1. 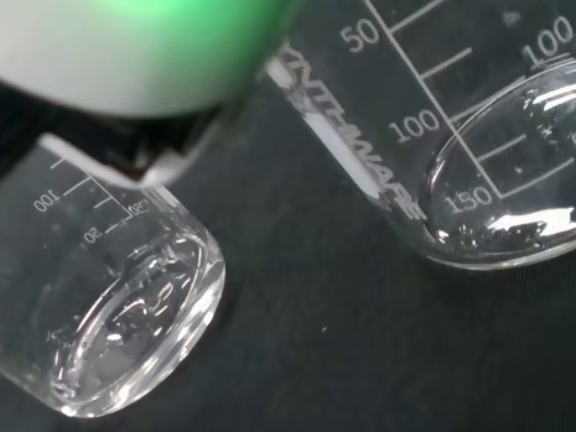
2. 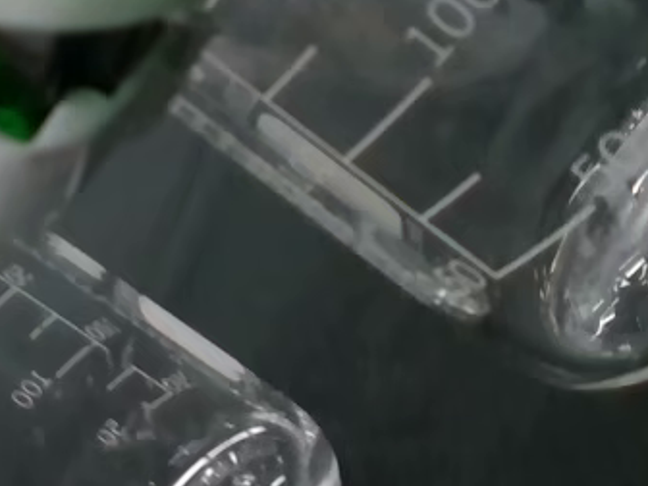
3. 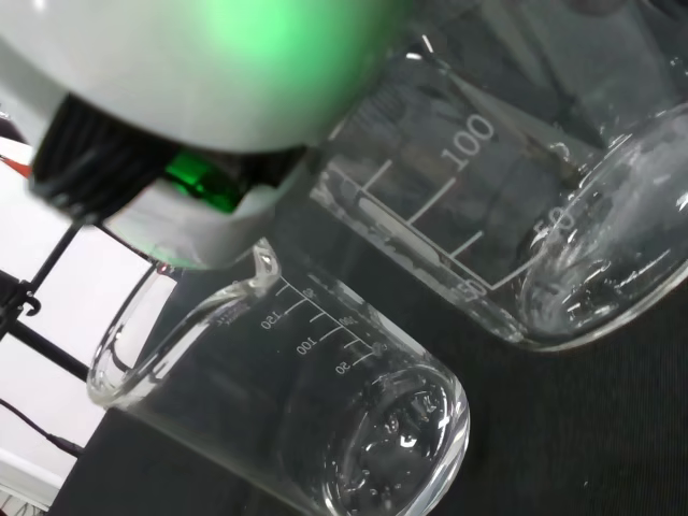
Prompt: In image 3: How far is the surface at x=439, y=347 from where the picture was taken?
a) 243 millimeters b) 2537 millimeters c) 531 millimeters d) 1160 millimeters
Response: a

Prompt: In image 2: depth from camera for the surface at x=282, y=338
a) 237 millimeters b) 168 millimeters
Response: a

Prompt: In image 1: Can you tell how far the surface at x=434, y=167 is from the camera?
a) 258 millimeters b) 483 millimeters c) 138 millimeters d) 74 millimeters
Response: c

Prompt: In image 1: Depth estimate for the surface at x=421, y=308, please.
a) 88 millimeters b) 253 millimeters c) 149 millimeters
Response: c

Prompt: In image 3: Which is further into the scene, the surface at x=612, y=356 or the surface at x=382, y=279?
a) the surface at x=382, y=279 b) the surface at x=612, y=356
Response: a

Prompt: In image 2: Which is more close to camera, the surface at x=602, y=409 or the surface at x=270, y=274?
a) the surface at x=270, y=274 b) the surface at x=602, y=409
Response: b

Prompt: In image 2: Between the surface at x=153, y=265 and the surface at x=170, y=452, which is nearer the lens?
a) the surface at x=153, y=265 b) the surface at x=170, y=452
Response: b

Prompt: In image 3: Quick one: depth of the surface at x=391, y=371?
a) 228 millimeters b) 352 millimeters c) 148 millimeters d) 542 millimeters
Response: a

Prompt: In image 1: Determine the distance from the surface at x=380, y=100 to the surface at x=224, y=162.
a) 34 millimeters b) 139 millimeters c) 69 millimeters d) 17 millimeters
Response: b

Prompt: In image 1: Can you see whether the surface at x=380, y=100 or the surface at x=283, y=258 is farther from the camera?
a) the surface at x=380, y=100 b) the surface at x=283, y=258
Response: b

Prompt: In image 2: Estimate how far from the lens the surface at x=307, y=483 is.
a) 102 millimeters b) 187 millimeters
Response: b

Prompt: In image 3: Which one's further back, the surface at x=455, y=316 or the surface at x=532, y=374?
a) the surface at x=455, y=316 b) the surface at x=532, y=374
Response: a

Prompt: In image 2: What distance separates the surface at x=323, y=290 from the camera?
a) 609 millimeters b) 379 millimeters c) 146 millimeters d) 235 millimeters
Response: d

